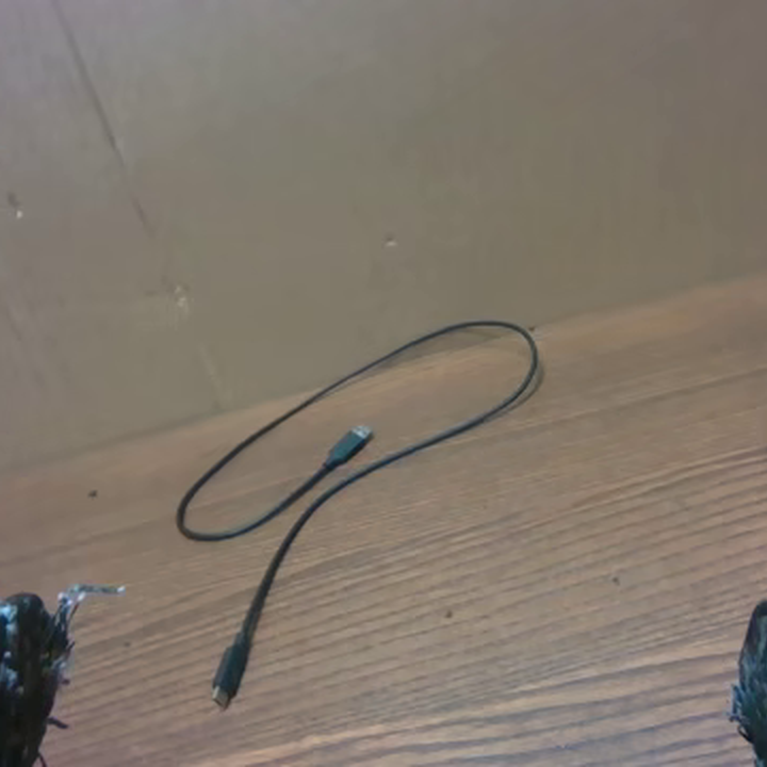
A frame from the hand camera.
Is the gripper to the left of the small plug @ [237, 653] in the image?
No.
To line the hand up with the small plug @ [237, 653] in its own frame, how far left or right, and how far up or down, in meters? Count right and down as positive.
[-0.091, 0.207]
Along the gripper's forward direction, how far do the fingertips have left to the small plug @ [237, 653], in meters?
0.196
